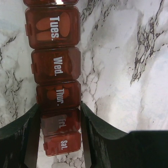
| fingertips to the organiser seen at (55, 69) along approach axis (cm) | 0.5 |
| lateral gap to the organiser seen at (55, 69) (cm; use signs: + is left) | 0.3 |
